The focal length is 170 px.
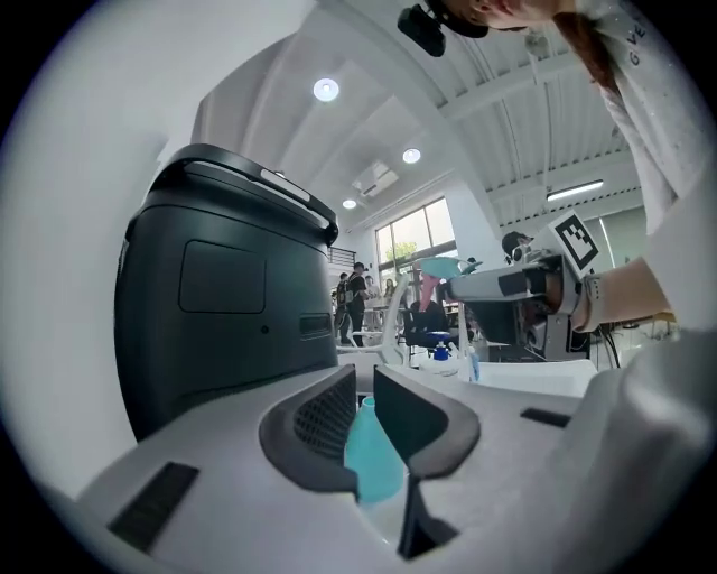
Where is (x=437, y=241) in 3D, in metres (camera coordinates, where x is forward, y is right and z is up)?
(4.824, 2.354, 1.308)

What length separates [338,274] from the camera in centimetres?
630.1

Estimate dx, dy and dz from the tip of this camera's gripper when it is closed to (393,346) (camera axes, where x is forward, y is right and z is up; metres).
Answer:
(0.593, 0.137, -0.220)

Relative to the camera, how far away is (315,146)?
11.866 ft

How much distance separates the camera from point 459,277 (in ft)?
0.504

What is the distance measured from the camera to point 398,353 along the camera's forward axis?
0.730m

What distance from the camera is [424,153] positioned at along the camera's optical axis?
3764 millimetres

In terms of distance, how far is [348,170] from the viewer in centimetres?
447.0

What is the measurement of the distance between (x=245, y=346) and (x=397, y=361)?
24.30 inches

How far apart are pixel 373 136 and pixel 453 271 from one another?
193.57 inches

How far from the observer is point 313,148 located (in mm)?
3676

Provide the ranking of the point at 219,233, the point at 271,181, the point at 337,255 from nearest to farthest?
1. the point at 219,233
2. the point at 271,181
3. the point at 337,255

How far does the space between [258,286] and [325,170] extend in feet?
17.657

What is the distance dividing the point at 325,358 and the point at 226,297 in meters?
0.286

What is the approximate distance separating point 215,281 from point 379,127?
15.847 feet

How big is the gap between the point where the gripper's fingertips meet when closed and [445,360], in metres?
0.267

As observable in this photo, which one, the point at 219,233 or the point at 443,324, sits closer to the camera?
the point at 219,233

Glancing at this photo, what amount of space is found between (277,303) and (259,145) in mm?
5327

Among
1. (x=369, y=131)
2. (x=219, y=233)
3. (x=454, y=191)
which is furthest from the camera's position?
(x=454, y=191)

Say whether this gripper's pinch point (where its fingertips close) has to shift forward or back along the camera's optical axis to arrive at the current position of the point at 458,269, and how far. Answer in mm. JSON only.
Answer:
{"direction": "forward", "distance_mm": 67}

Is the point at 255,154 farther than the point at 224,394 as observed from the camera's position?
Yes

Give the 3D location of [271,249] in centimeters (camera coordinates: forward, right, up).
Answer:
(34.1, -19.4, 7.6)

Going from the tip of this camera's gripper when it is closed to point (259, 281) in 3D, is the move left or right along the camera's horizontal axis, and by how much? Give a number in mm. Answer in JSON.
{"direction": "left", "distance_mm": 209}

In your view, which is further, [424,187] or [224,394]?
[424,187]

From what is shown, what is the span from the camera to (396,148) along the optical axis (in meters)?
3.737

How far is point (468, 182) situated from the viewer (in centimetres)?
190.8

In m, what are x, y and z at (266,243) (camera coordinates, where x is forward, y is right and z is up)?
(0.331, -0.203, 0.087)
